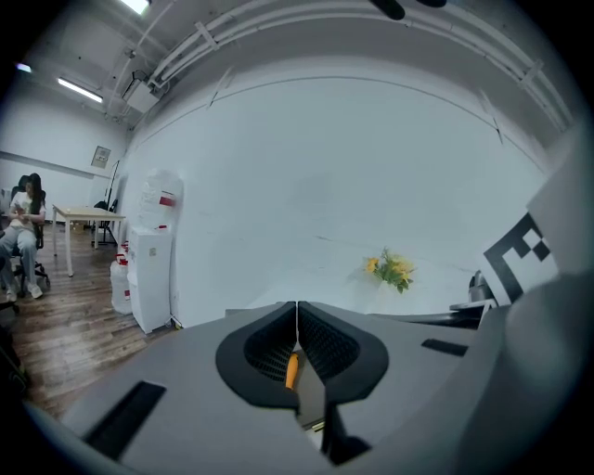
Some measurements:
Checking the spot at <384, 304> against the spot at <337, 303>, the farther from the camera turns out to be the spot at <337, 303>.
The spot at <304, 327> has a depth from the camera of 0.09 m.
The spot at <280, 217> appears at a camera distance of 0.67 m.
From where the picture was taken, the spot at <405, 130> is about 0.51 m away.
